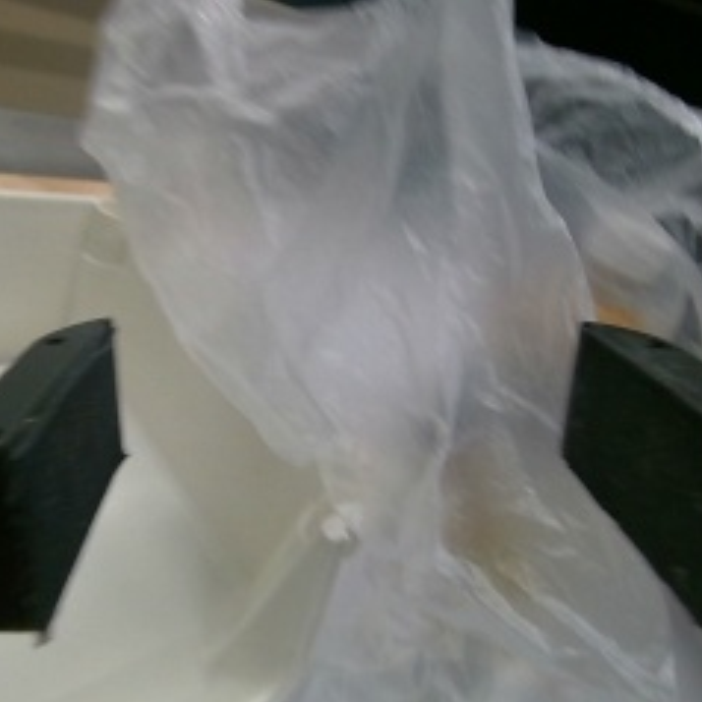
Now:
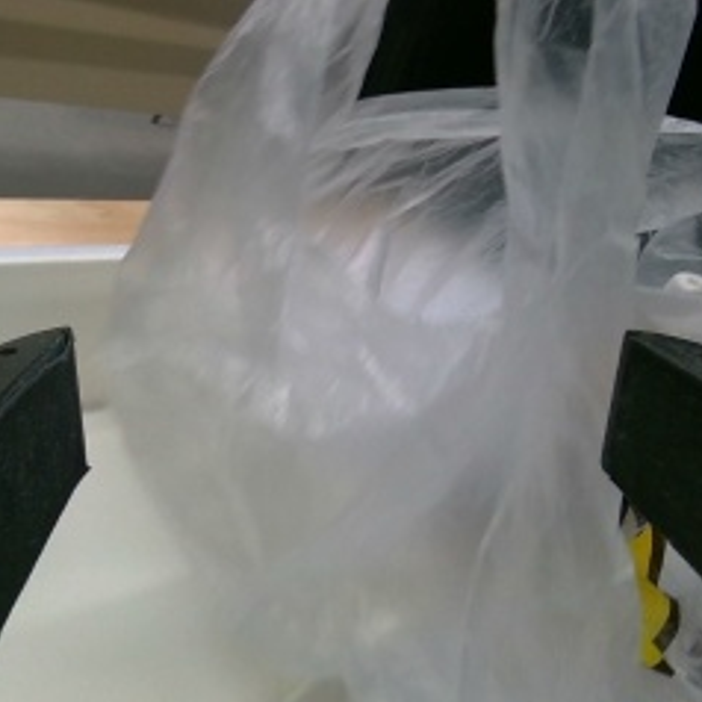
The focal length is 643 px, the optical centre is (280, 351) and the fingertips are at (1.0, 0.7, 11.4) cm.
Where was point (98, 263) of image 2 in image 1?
[69, 206]
